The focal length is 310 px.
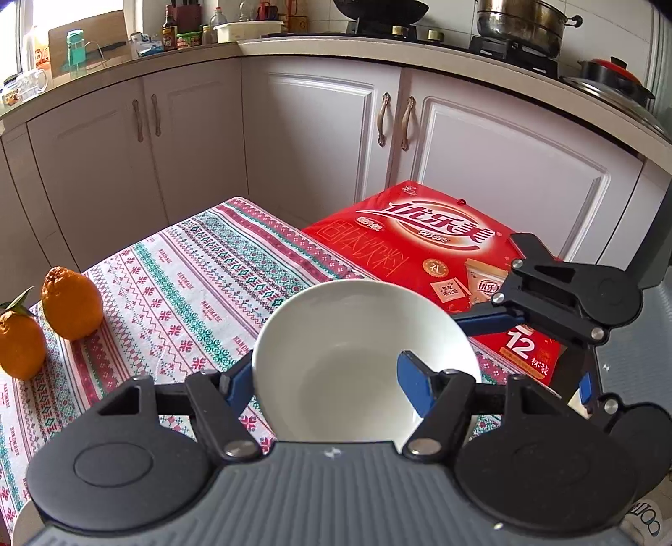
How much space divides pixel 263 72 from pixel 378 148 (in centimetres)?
50.3

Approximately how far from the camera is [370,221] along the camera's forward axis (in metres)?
0.519

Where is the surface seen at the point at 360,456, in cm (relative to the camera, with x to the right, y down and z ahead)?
(0.5, 3.4, 5.4)

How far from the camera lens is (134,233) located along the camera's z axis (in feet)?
3.017

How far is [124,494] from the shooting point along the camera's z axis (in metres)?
0.036

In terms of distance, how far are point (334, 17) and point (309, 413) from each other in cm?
151.1

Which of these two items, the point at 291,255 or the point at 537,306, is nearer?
the point at 537,306

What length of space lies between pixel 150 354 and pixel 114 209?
79.3 cm

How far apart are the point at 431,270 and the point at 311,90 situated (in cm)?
67.7

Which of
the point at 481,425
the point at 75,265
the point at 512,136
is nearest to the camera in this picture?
the point at 481,425

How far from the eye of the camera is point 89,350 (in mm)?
280

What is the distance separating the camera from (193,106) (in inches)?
33.50

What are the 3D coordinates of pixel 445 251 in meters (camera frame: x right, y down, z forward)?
(0.181, -0.050, 0.478)

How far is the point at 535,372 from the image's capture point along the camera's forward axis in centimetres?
32.1

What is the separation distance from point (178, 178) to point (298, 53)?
58.7 cm

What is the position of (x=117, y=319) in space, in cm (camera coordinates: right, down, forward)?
(-26.5, 4.6, 31.9)

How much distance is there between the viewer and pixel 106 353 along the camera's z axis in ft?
0.927

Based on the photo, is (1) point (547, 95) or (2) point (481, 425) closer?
(2) point (481, 425)

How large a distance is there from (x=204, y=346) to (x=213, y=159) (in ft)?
3.102

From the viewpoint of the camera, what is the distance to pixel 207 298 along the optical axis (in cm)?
35.9

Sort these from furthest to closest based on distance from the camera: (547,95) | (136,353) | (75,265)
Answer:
(75,265) → (547,95) → (136,353)

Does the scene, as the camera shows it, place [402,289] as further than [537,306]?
Yes

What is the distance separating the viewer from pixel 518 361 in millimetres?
333
